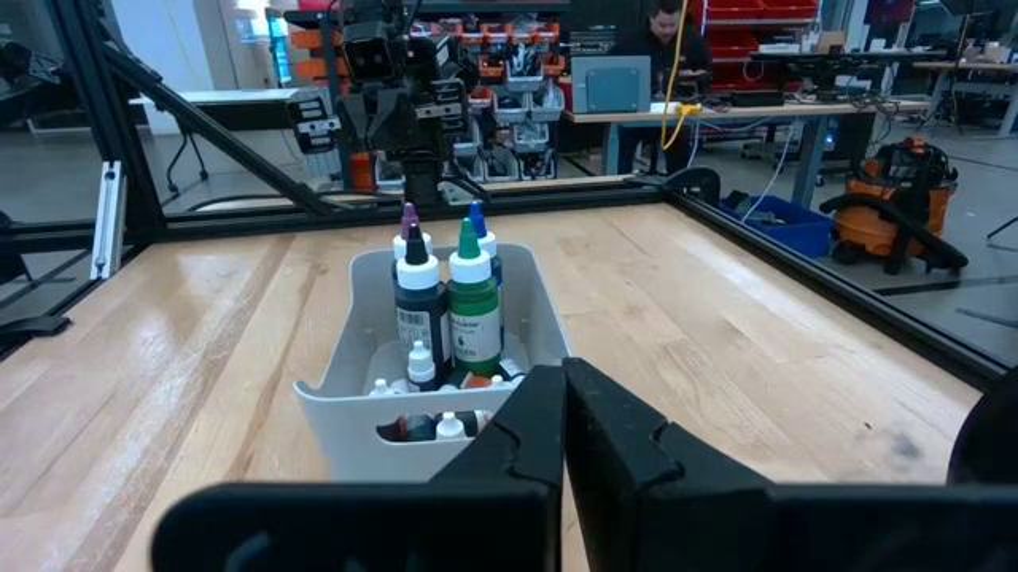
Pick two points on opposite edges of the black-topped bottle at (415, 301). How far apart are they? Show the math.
Physical size ~ 3.3 cm
Edges: (397, 303), (447, 299)
Apparent size = sqrt((447 - 397)**2 + (303 - 299)**2) = 50 px
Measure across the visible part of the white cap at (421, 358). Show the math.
Physical size ~ 2.7 cm
Edges: (421, 340), (421, 382)
Apparent size = 382 - 340 = 42 px
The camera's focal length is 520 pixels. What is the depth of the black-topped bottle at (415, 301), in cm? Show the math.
Depth = focal length * physical size / apparent size = 520 * 3.3 / 50 = 34.3 cm
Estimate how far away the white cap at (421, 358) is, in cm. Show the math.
Depth = focal length * physical size / apparent size = 520 * 2.7 / 42 = 33.4 cm
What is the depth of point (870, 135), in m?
3.273
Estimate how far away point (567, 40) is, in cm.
235.3
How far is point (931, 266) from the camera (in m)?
2.522
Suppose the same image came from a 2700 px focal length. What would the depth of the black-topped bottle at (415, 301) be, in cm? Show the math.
Depth = focal length * physical size / apparent size = 2700 * 3.3 / 50 = 178.2 cm
